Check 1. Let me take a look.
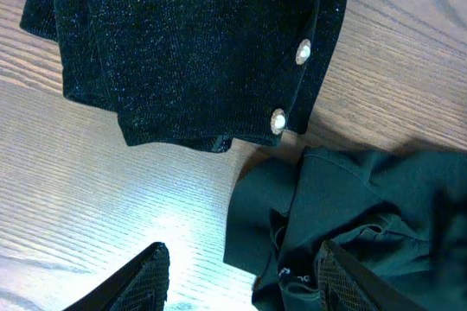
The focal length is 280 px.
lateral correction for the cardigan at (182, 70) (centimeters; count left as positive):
5.3
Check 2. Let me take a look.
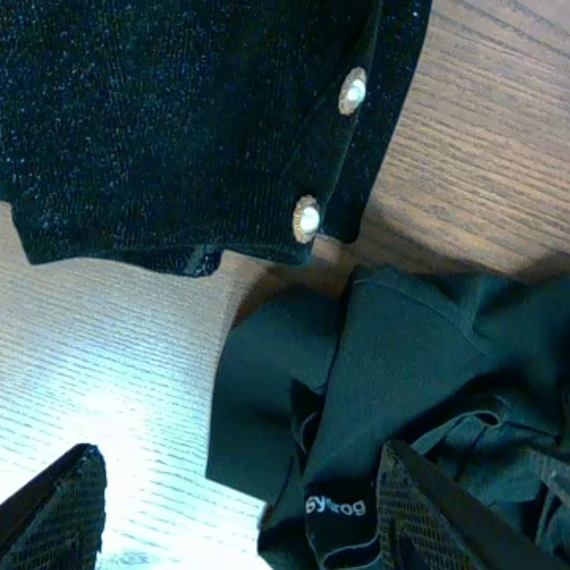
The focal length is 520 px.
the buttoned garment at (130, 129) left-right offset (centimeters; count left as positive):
5.3
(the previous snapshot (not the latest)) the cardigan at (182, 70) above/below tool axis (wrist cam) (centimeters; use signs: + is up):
2.7
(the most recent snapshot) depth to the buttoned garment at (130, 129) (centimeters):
27.3
